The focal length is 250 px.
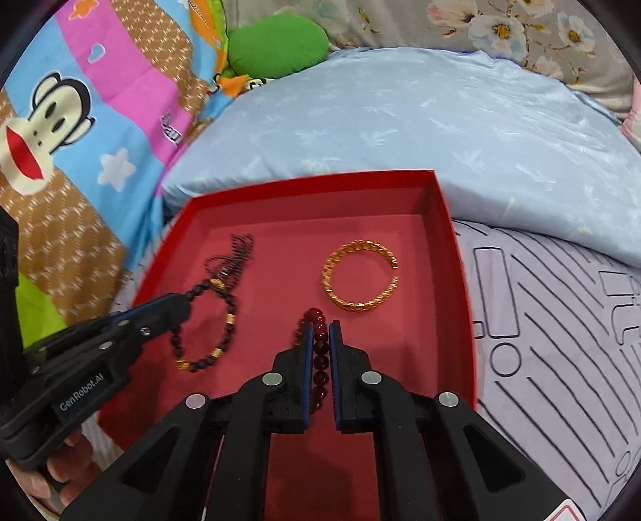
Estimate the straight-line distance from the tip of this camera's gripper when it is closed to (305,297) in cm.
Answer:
6.2

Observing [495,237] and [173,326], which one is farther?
[495,237]

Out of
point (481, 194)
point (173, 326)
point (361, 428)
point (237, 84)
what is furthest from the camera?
point (237, 84)

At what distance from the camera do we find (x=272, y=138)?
11.26 inches

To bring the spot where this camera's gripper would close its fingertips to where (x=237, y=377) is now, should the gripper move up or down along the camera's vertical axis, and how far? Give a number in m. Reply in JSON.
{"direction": "down", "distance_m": 0.042}

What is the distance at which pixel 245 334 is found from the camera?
0.18 m

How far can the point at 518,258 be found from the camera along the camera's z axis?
159mm

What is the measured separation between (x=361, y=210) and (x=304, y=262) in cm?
6.9

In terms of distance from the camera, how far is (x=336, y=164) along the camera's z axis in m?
0.22

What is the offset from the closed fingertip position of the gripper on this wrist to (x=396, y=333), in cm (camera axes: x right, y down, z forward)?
(4.9, 0.6, 2.7)

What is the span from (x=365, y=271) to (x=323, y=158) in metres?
0.12

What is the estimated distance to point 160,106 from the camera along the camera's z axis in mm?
286

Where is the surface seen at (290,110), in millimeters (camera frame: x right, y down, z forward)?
(-51, -262, 346)

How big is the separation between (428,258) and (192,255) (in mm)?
227

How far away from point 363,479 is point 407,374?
0.239 ft

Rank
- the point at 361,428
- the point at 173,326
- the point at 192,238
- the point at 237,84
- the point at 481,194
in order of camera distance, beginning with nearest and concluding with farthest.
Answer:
the point at 361,428, the point at 173,326, the point at 481,194, the point at 192,238, the point at 237,84

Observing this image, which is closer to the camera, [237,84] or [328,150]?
[328,150]

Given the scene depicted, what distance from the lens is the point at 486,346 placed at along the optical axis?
0.13 m

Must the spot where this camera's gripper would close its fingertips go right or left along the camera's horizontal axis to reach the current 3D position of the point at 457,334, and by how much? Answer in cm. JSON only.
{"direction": "right", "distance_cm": 7.3}

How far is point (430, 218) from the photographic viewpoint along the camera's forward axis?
0.19 meters

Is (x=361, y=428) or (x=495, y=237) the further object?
(x=495, y=237)

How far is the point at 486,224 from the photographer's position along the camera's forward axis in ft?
0.60

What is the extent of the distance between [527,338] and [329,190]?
197 mm

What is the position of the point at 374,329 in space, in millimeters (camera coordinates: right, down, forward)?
(36, 40, 162)

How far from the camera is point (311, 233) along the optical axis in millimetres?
224

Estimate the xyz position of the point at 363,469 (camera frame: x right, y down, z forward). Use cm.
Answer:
(2.5, 11.7, 10.9)

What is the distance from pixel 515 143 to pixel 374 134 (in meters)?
0.18
